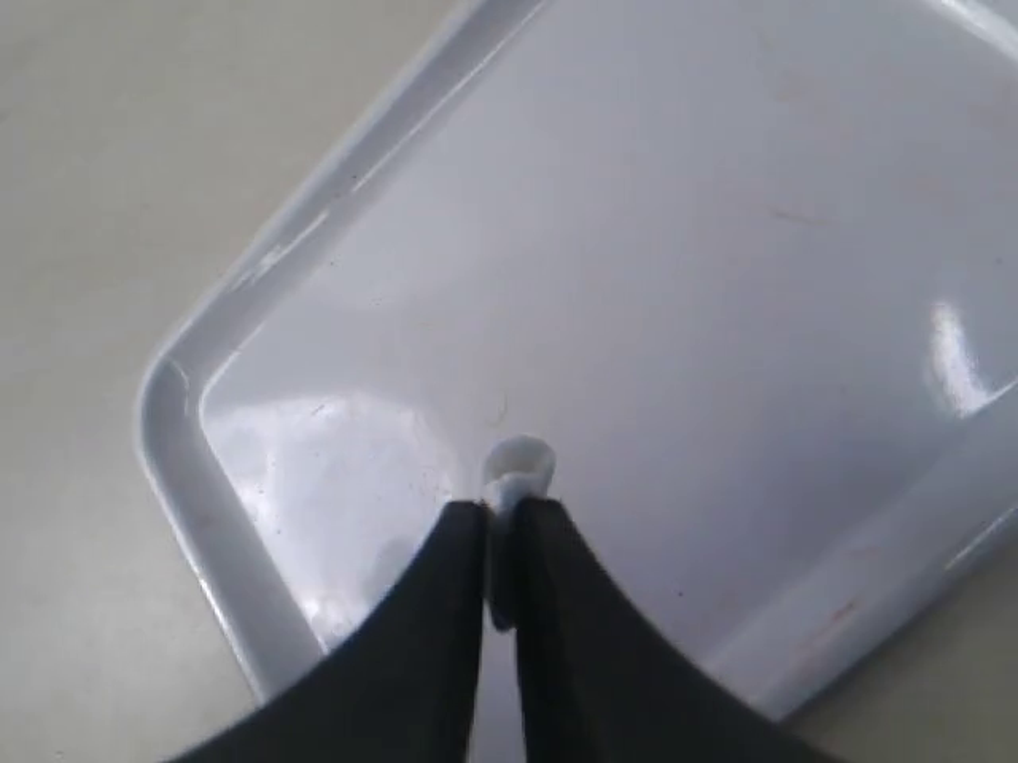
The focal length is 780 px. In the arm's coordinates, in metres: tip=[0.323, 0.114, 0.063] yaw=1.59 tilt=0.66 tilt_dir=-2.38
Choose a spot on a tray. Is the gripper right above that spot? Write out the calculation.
Tray: pixel (716, 239)
Spot straight below the gripper: (649, 515)
Gap right in the image ≈ 0.015 m
Gap up in the image ≈ 0.069 m
Image right, in the arm's axes = (cos(yaw), sin(yaw)) = (cos(1.59), sin(1.59)) = (-0.019, 1.000)
Image up, in the arm's axes = (-sin(yaw), cos(yaw)) = (-1.000, -0.019)
Move = gap right × image right + gap up × image up = 0.015 × (-0.019, 1.000) + 0.069 × (-1.000, -0.019) = (-0.069, 0.014) m
Target = tip + move = (0.323, 0.114) + (-0.069, 0.014) = (0.254, 0.128) m
Length of the move = √((-0.069)² + 0.014²) = 0.070 m
Lined up (within 0.02 m)? 0.070 ≥ 0.02, so no
